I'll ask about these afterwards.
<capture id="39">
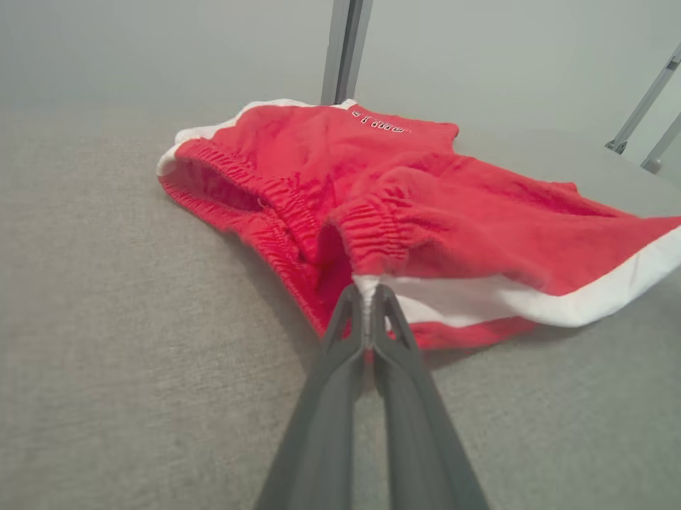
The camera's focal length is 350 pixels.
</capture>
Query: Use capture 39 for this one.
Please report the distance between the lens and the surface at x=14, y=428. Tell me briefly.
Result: The surface at x=14, y=428 sits 11.6 centimetres from the camera.
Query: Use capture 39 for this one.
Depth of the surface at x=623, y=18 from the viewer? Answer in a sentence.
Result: Relative to the camera, the surface at x=623, y=18 sits at a depth of 75.9 centimetres.
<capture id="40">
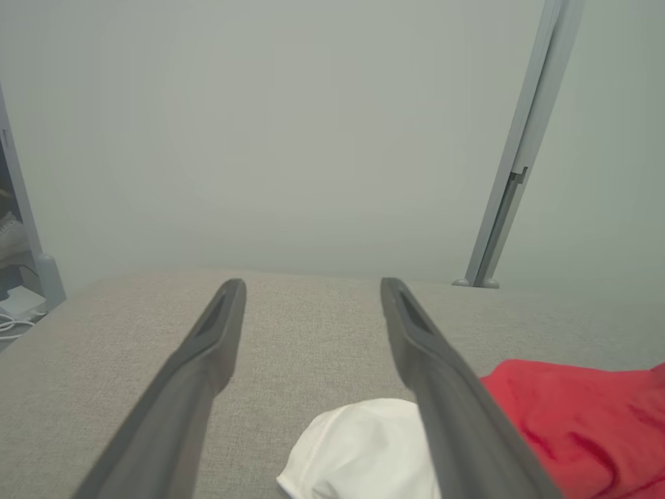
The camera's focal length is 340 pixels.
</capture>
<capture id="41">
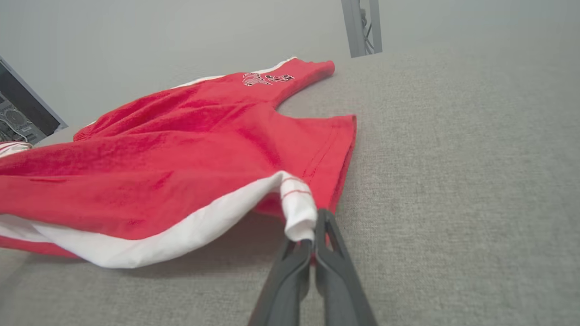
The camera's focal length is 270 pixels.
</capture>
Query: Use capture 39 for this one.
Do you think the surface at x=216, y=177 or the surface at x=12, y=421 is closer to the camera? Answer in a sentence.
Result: Of the surface at x=216, y=177 and the surface at x=12, y=421, the one in front from the camera's view is the surface at x=12, y=421.
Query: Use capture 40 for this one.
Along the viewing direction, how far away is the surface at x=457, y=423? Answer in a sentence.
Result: Looking through the camera, the surface at x=457, y=423 is about 6.1 centimetres away.
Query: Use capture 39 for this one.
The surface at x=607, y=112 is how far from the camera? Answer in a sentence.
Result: From the lens, the surface at x=607, y=112 is about 95.8 centimetres away.
